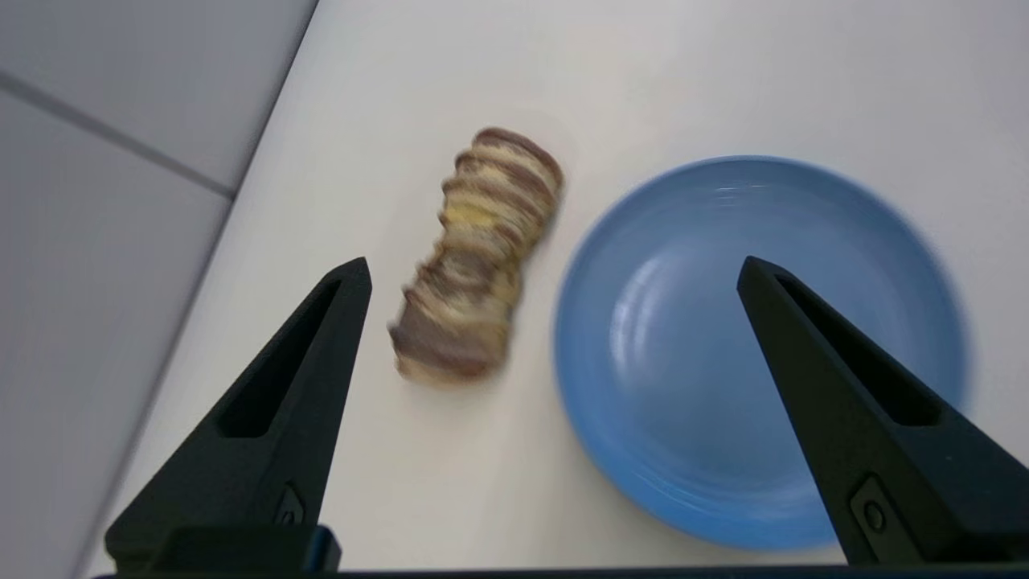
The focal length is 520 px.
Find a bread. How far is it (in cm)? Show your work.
Position in the image: (502, 190)
Edge pixels: (432, 385), (523, 136)
Size in the image = √((523 - 432)² + (385 - 136)²) = 265 px
Real size ≈ 15.3 cm
Depth = focal length · real size / size in the image = 520 · 15.3 / 265 = 30.0 cm
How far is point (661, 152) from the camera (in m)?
0.32
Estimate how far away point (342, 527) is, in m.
0.32
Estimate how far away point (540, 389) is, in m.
0.31
